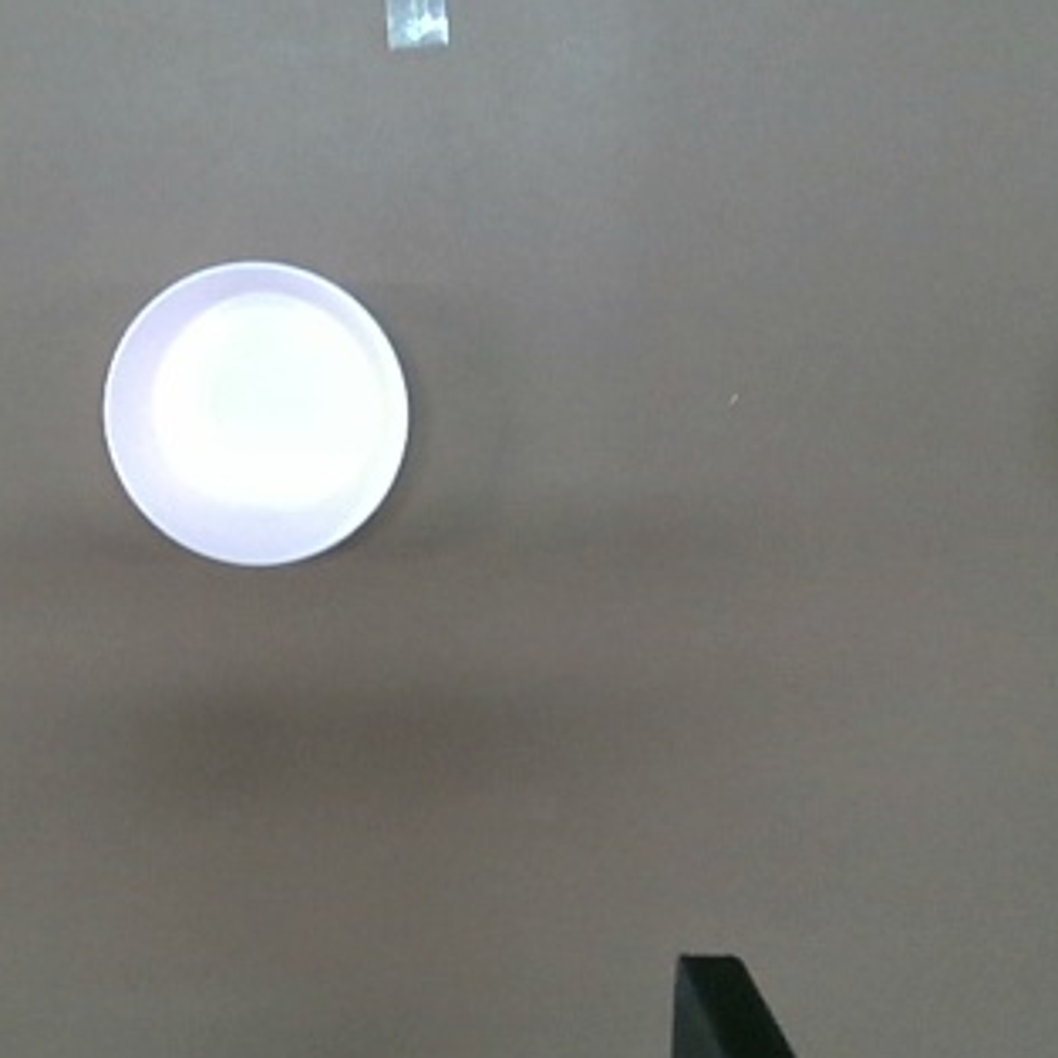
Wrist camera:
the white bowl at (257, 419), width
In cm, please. 12.5
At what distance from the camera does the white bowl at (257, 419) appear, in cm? 55.7
